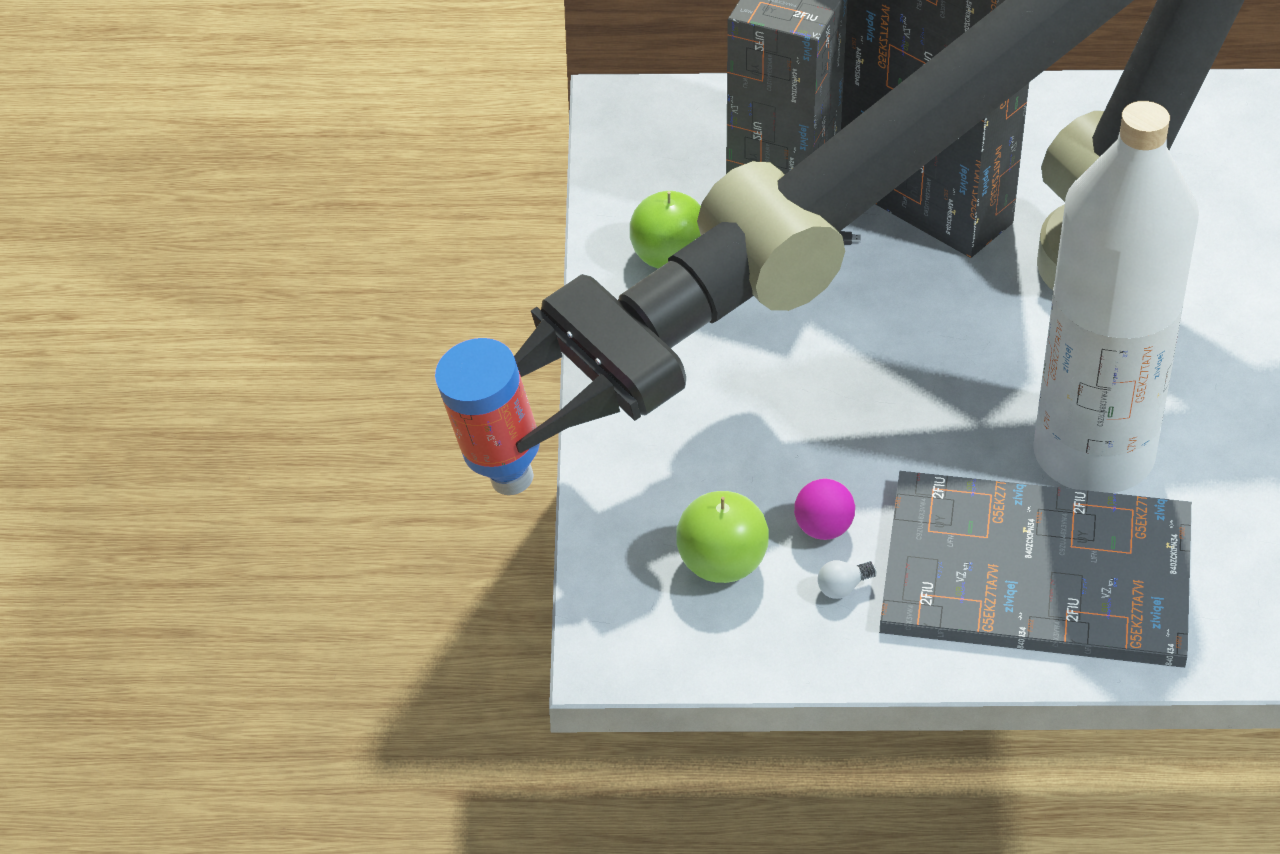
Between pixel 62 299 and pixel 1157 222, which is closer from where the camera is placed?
pixel 1157 222

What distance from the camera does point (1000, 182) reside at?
209.2 cm

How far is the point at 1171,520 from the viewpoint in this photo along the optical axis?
1.913 m

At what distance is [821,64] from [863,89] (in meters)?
0.088

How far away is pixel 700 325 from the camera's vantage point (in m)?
1.894

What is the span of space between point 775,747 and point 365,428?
0.596m

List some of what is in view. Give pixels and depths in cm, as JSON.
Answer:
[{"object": "ball", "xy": [824, 509], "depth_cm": 189.1}]

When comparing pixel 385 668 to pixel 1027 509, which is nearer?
pixel 1027 509

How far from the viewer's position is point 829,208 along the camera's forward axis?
6.217 feet

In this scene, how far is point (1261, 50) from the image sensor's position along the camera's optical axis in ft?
8.004

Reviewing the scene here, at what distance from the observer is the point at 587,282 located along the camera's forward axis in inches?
74.87

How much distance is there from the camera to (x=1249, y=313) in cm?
207.4

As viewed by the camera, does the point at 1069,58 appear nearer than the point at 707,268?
No

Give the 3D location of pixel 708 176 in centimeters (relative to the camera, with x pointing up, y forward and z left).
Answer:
(20.1, 219.1, -5.5)

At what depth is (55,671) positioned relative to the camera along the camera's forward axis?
2669mm

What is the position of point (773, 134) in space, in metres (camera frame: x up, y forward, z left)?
(0.221, 2.066, -0.101)

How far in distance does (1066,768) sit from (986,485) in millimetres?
709

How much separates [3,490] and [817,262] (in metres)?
1.231
